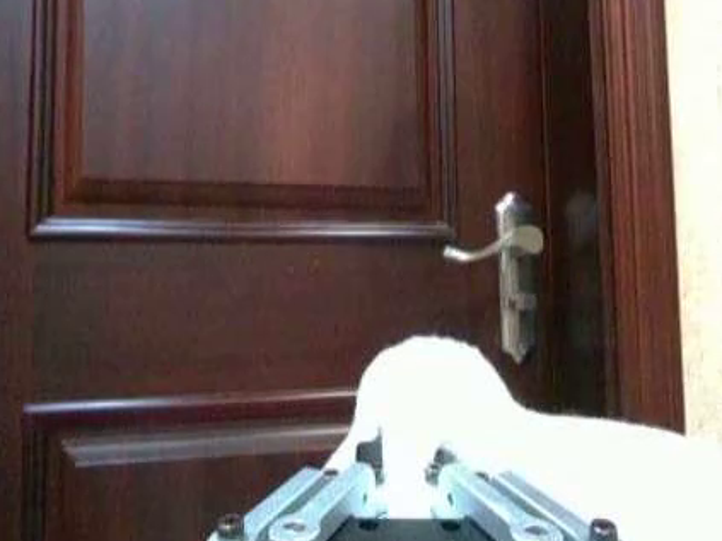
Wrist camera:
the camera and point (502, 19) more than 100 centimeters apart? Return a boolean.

False

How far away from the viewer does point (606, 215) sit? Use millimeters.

Maybe 590 millimeters.

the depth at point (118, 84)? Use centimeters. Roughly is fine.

It's about 60 centimeters away.

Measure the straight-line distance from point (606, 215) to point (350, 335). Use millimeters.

approx 293 millimeters

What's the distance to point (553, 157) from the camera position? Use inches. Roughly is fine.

It's 26 inches away.

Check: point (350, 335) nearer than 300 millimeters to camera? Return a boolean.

False

